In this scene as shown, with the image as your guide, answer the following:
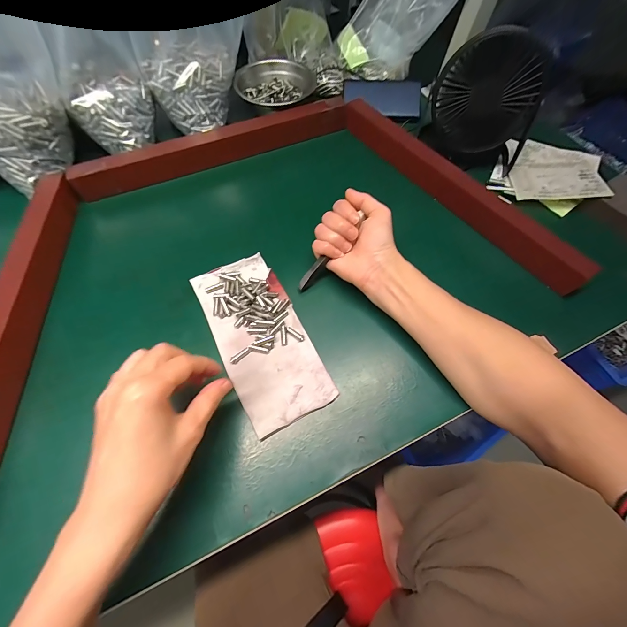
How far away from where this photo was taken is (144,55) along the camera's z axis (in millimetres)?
375

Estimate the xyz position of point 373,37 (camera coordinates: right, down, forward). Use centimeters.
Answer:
(10.2, -46.8, 49.1)

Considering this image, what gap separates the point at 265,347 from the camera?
298 millimetres

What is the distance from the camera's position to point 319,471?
0.827 ft

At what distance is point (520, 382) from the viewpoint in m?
0.24

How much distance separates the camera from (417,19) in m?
0.45

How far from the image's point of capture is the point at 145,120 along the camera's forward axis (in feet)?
1.33

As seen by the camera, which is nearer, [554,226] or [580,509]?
[580,509]

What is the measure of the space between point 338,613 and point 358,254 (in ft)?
1.49

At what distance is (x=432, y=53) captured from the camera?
46.3cm

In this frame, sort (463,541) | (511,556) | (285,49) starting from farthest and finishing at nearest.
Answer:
1. (285,49)
2. (463,541)
3. (511,556)

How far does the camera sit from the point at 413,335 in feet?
0.95

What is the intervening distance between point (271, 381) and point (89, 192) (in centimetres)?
35.8

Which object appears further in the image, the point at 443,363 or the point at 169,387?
the point at 443,363

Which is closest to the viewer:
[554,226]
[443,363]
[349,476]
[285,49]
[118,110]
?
[349,476]

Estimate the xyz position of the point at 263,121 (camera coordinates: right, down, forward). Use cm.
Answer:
(-7.6, -29.4, 44.2)

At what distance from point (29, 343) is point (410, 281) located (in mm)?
389

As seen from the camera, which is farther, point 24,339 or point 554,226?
point 554,226

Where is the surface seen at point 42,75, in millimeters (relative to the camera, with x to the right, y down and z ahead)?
(-336, -296, 359)

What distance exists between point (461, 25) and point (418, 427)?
0.55m

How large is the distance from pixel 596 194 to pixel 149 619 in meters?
0.78

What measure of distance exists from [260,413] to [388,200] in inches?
14.80

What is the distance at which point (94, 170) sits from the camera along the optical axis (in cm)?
37.1
